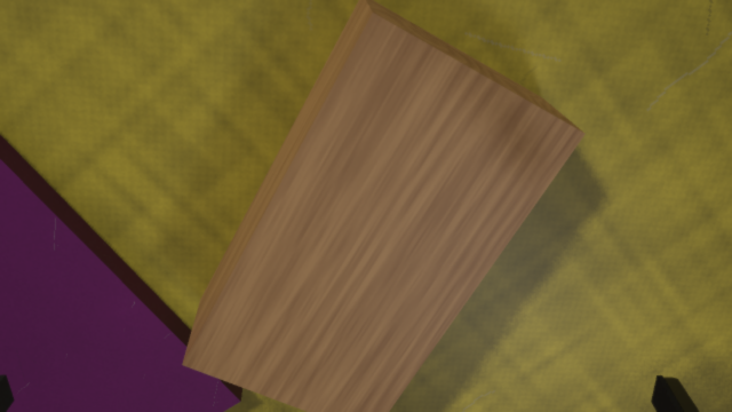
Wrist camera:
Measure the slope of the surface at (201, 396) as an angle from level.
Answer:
0°
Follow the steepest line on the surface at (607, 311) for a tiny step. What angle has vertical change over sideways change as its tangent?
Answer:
0°
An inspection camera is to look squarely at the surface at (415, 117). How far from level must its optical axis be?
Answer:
90°
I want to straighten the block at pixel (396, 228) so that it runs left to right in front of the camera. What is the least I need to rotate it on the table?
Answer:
61°
